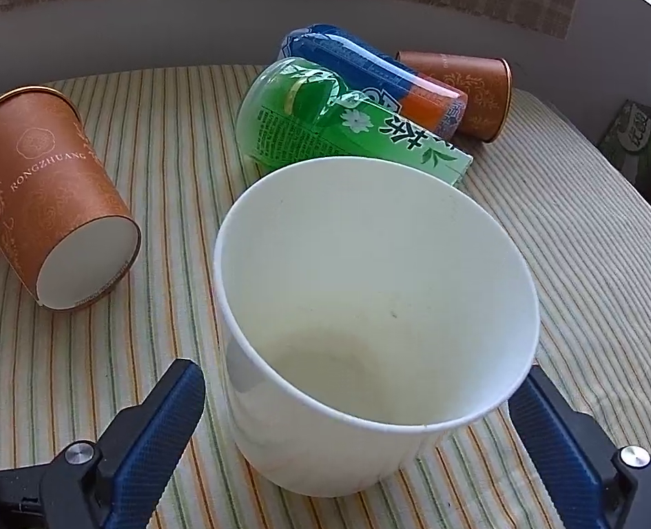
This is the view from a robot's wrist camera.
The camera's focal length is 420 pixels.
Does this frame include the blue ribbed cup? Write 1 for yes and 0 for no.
0
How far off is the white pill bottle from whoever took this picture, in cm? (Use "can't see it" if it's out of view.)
can't see it
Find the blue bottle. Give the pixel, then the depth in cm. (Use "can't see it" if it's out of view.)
(371, 72), 23.7cm
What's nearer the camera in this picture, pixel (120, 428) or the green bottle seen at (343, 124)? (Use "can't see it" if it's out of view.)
Pixel (120, 428)
